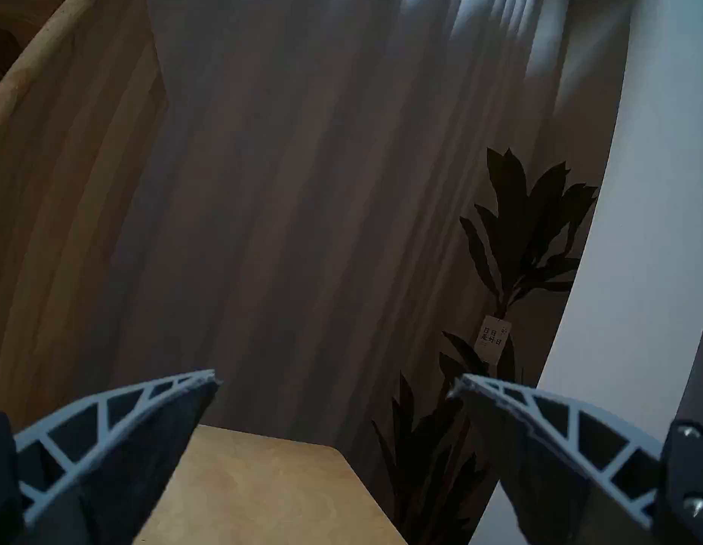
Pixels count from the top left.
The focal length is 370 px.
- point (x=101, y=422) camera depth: 0.07m
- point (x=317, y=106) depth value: 1.08m
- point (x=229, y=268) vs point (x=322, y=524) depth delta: 0.66m
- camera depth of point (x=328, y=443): 1.19m
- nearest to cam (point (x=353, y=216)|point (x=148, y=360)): Point (x=148, y=360)
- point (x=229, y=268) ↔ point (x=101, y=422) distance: 1.01m
